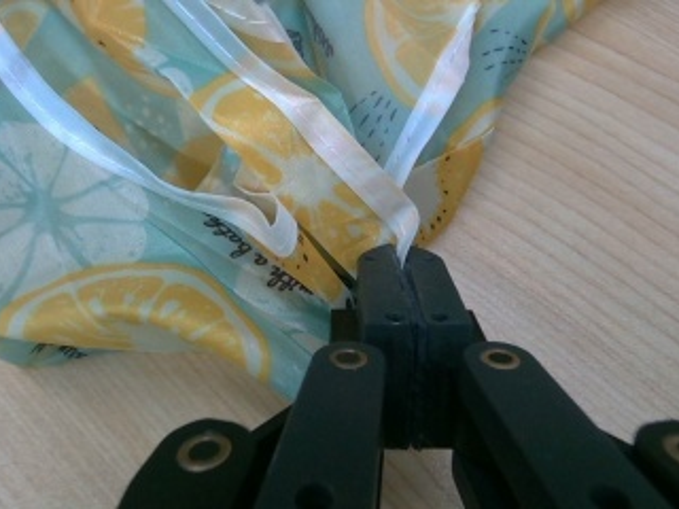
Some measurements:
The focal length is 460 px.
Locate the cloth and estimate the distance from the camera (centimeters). (122, 213), 10.3 centimetres
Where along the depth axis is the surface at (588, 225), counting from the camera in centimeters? 12.1 centimetres
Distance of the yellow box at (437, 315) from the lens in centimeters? I'd need a view that shows the yellow box, and this one doesn't.
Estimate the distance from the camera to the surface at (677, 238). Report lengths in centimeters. 11.8 centimetres
